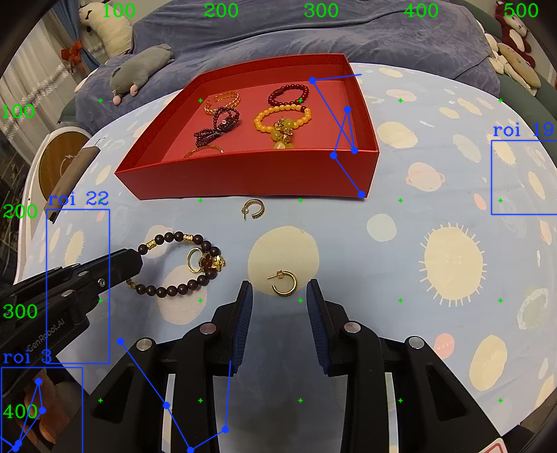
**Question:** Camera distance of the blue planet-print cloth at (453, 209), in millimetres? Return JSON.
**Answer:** {"answer_mm": 145}

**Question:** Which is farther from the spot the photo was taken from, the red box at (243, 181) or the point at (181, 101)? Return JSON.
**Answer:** {"answer": "point at (181, 101)"}

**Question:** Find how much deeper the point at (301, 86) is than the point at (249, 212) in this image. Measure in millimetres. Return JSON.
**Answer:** {"answer_mm": 82}

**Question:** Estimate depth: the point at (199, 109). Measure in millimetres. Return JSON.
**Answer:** {"answer_mm": 295}

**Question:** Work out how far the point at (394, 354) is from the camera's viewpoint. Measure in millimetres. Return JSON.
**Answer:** {"answer_mm": 67}

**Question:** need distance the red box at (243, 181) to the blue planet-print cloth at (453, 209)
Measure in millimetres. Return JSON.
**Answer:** {"answer_mm": 184}

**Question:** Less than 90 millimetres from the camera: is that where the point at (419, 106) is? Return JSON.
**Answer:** {"answer": false}

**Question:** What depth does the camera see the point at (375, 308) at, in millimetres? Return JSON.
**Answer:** {"answer_mm": 128}

